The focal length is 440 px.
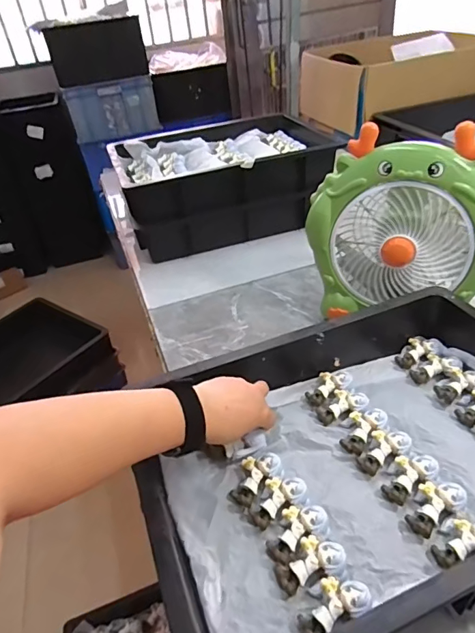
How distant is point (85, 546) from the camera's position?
1.63 meters

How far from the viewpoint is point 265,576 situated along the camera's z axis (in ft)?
1.32

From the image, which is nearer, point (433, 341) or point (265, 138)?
point (433, 341)

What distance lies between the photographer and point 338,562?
38.7cm

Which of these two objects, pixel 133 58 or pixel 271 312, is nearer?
pixel 271 312

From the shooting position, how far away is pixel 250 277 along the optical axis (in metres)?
0.81

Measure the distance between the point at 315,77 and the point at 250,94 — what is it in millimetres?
777

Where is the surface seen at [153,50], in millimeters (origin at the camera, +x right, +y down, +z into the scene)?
(-469, -1482, 2449)

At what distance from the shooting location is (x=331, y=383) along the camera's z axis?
558 millimetres

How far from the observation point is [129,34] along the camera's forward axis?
195.8 centimetres

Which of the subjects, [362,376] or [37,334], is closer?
[362,376]

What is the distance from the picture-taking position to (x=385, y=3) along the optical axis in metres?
2.27

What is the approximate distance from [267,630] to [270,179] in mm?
719

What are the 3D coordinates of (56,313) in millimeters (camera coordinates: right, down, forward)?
(-810, -14, 1968)

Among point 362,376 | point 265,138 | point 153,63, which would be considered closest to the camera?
point 362,376

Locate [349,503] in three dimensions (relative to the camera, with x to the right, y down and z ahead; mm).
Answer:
(114, 190, 448)

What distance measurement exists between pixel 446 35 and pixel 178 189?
0.90 metres

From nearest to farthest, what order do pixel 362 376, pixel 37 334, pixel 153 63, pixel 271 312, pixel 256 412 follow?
pixel 256 412 < pixel 362 376 < pixel 271 312 < pixel 37 334 < pixel 153 63

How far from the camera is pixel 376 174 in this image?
56.0 centimetres

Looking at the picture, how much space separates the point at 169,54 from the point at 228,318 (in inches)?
86.39

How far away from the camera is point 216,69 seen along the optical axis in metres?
2.24

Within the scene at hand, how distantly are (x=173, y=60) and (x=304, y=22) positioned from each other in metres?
0.71

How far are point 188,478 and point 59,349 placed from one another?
1770 millimetres
